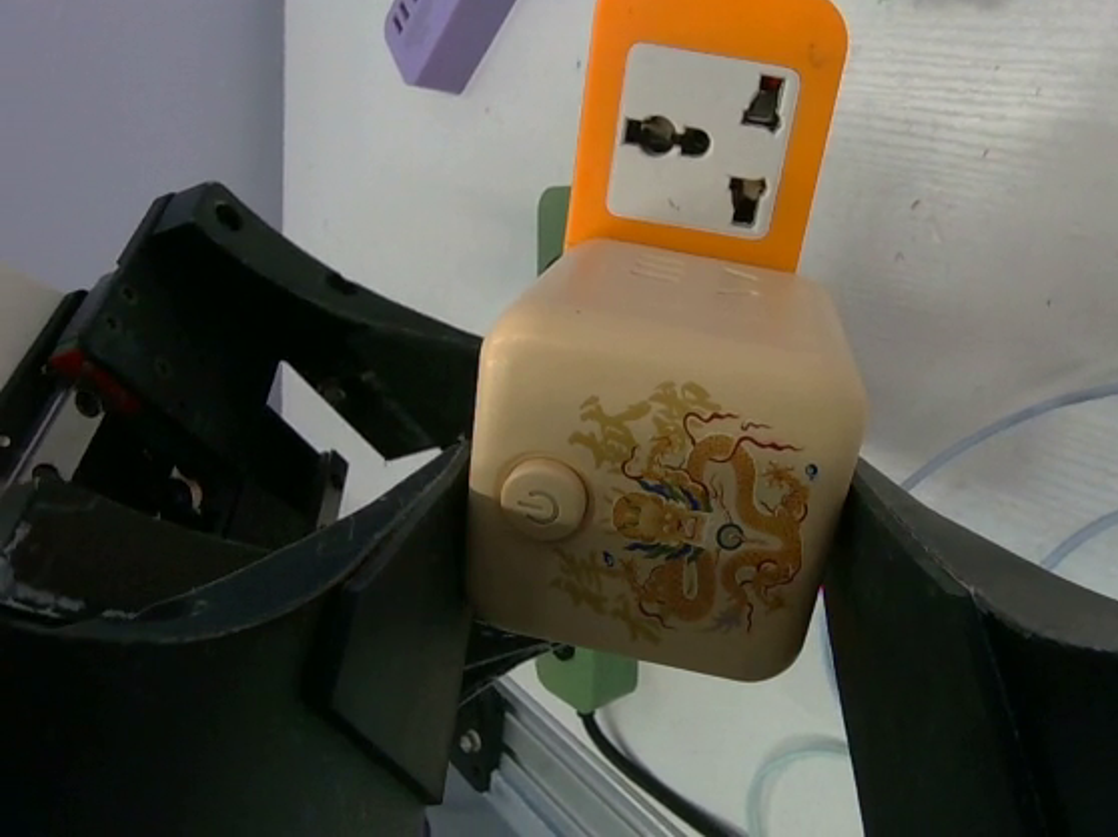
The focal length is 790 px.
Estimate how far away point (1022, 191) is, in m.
0.241
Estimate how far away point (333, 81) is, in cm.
55.6
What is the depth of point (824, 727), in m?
0.314
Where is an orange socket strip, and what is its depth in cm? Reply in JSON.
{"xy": [696, 11], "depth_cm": 14.2}
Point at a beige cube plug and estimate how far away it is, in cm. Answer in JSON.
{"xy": [670, 431], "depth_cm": 10.9}
